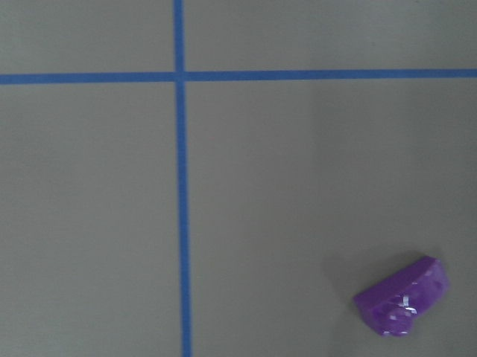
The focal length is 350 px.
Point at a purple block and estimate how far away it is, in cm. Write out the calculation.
Position in the image: (390, 305)
Opposite edges: (366, 323), (446, 277)
Span in pixels = √((446 − 366)² + (323 − 277)²) = 92 px
True span ≈ 9.3 cm
Depth = focal length × true span / span in pixels = 350 × 9.3 / 92 = 35.4 cm
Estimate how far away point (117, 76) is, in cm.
34.1
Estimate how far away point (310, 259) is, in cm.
36.2
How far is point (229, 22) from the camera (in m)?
0.355
